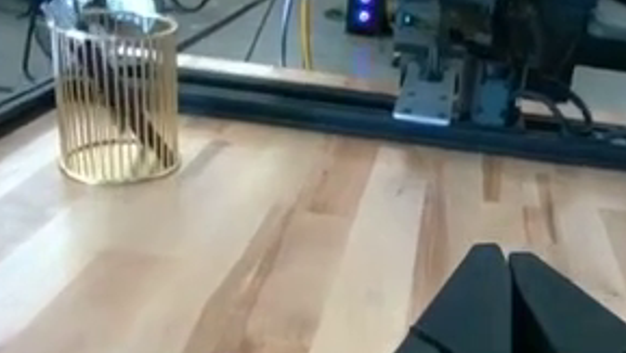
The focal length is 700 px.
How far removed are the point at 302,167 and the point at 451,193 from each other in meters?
0.116

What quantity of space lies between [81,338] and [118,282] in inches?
1.93

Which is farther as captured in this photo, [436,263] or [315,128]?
[315,128]

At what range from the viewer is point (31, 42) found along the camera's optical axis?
3.639 meters

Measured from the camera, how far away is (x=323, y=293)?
15.42 inches

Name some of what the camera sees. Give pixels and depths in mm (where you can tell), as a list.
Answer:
- wooden table (338, 250): 434 mm
- gold wire holder (115, 94)

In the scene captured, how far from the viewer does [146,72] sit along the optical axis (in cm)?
49.8

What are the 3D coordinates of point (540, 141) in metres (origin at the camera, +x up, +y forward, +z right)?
(0.030, 0.586, 0.197)

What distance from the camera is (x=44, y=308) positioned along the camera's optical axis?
37.3 centimetres

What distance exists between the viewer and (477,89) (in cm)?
59.3

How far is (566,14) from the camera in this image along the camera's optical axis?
2.735 ft

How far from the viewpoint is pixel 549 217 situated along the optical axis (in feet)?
1.599

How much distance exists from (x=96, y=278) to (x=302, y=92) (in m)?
0.315

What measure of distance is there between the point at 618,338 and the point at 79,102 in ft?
1.547

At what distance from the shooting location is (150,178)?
51.6 cm

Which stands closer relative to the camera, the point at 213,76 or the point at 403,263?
the point at 403,263

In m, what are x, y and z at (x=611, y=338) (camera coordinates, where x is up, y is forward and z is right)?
(-0.018, 0.071, 0.032)
